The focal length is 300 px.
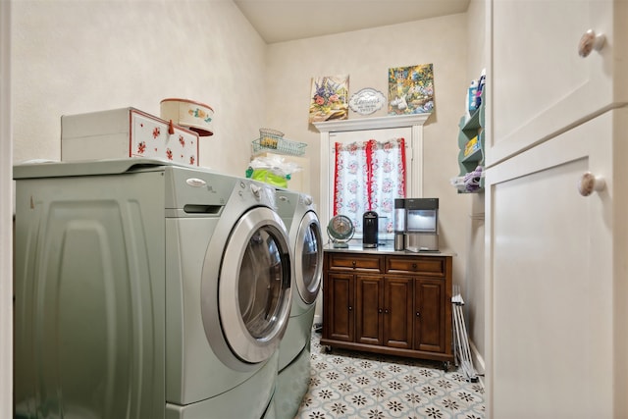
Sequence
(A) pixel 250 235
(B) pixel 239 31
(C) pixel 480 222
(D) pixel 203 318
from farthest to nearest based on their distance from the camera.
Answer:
(B) pixel 239 31 → (C) pixel 480 222 → (A) pixel 250 235 → (D) pixel 203 318

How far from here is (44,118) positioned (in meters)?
1.19

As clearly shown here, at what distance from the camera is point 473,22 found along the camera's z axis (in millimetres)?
2383

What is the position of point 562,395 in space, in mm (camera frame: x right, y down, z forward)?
(444, 333, 543)

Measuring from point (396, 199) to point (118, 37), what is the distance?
2093mm

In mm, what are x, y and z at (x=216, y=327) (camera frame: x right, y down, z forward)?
(-277, 334, 863)

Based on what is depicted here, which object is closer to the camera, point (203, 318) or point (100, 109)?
point (203, 318)

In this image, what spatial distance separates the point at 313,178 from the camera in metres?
3.07

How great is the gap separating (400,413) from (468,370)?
0.69m

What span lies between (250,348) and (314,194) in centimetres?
217

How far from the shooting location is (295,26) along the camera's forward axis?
9.37 ft

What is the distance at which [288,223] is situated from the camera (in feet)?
4.99

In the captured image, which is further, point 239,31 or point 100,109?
point 239,31

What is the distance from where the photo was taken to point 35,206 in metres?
0.94

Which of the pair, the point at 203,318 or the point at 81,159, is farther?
the point at 81,159

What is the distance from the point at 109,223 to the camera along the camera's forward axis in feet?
2.77

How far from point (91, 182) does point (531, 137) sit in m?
1.13

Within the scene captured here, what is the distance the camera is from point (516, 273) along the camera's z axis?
0.76 m

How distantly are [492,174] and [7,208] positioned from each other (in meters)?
1.12

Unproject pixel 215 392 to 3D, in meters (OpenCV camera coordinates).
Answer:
(-0.29, 0.53, 0.89)

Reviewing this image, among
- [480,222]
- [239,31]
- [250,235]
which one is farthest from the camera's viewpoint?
[239,31]

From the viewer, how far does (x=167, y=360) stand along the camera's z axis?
2.59 ft

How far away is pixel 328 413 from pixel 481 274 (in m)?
1.32
